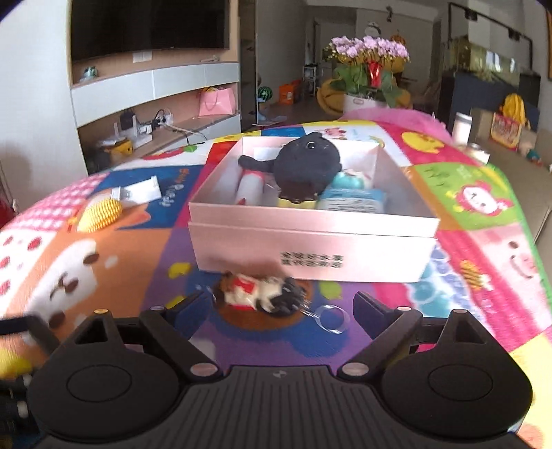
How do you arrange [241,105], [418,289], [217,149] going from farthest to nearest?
[241,105] > [217,149] > [418,289]

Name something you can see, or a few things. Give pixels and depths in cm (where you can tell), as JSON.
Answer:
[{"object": "small glossy figurine keychain", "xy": [259, 294]}, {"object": "pale pink rectangular cardboard box", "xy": [310, 251], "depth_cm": 19.2}, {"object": "blue-and-white pack", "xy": [351, 202], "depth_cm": 22.3}, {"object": "round black plush toy", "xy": [304, 165], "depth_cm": 27.3}, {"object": "bright patchwork play mat", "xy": [475, 193], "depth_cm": 36.1}, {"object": "dark wall-mounted television", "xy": [148, 27]}]

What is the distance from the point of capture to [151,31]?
3.550ft

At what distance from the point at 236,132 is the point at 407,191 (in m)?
2.282

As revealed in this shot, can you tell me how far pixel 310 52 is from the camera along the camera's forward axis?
4.683 meters

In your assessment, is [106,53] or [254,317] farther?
[106,53]

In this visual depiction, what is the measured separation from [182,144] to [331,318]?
1708mm

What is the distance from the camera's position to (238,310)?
0.187 meters

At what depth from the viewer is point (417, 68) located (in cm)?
371.6

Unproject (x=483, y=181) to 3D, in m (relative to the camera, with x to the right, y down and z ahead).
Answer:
(0.402, -0.100, 0.382)

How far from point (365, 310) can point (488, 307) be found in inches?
7.46

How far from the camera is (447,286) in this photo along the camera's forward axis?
0.671ft

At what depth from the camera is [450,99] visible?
156.7 cm

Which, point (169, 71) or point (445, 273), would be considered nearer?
point (445, 273)

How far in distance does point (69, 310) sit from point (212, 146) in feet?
1.288

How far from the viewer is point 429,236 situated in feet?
0.572

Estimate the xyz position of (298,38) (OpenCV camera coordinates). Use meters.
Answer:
(0.361, -3.738, 3.923)

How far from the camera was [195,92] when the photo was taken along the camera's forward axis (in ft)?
6.273
